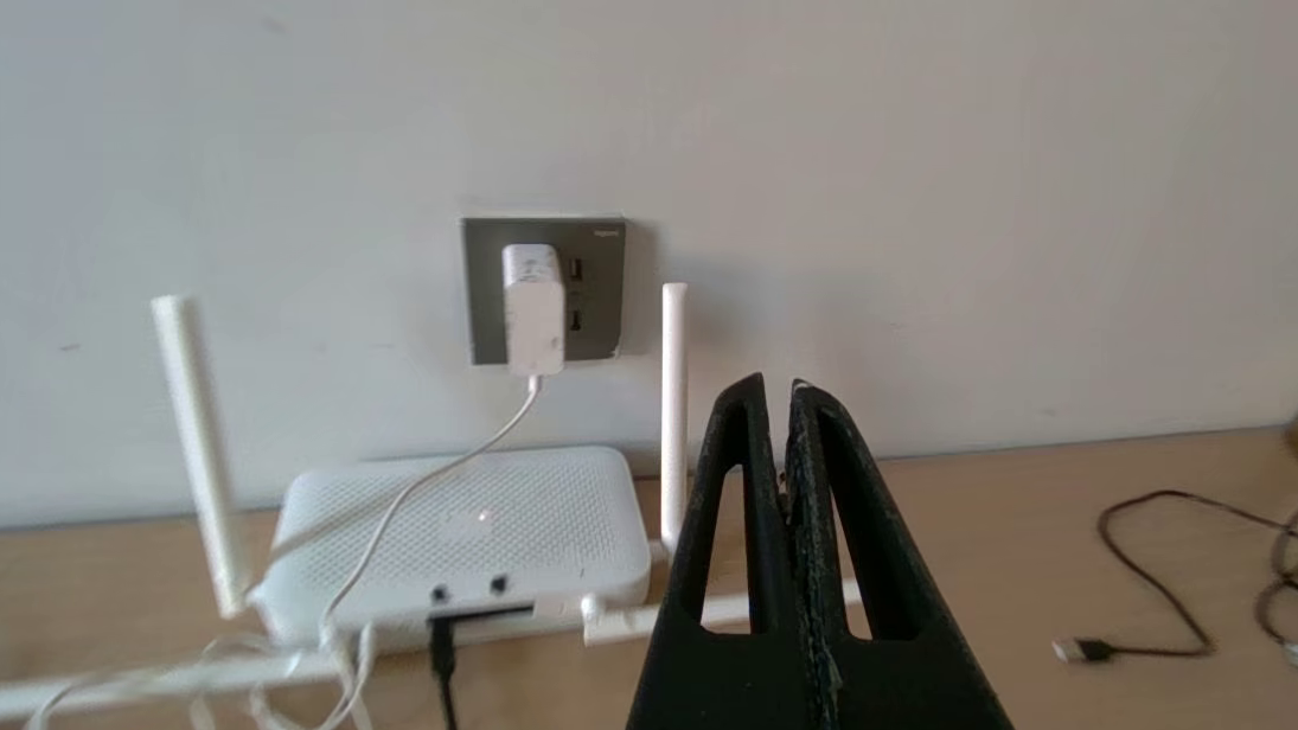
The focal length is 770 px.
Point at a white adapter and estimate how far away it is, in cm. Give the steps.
Position in the image: (535, 308)
Edge pixels: (532, 245), (537, 377)
Apparent span = √((537 − 532)² + (377 − 245)²) = 132 px
Real span ≈ 7.5 cm
Depth = focal length × real span / apparent span = 770 × 7.5 / 132 = 43.8 cm
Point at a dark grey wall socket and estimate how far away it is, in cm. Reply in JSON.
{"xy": [602, 254], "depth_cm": 45.9}
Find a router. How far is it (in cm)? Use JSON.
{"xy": [472, 526], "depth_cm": 44.3}
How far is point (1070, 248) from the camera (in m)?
0.544
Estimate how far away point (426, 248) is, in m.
0.437
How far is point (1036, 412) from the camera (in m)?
0.626
